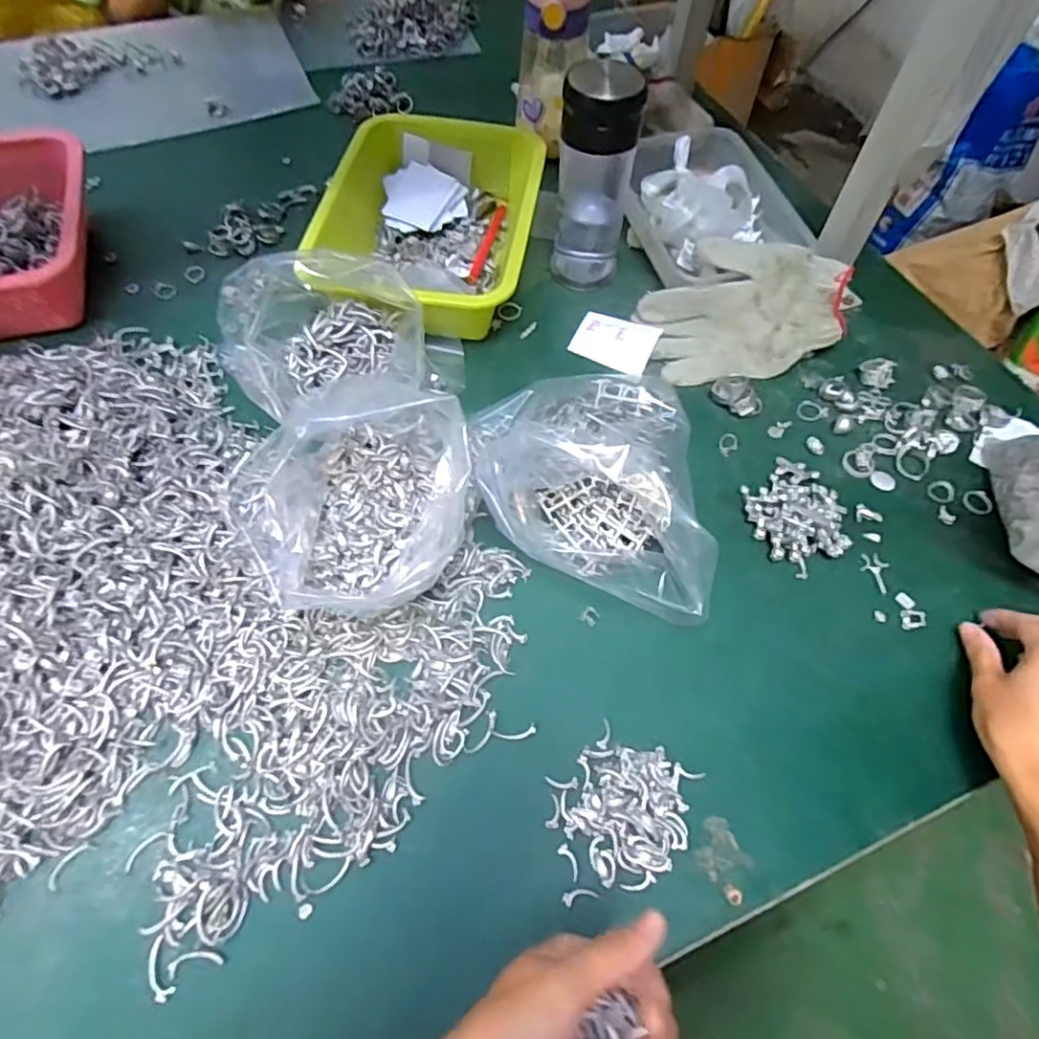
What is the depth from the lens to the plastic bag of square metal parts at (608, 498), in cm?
48.8
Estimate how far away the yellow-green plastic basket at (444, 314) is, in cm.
62.9
